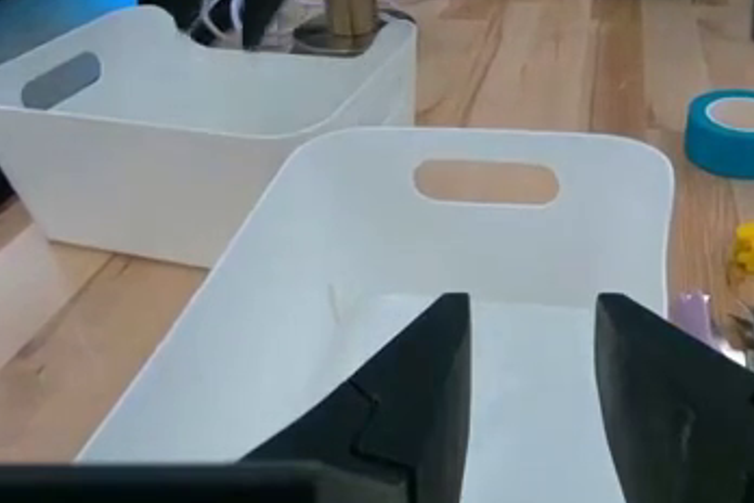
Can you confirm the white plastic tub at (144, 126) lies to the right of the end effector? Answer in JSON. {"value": false}
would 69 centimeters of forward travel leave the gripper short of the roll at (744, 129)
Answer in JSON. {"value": false}
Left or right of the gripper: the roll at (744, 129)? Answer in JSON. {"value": "right"}
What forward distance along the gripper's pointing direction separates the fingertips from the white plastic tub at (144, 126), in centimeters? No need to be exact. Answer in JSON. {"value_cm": 18}
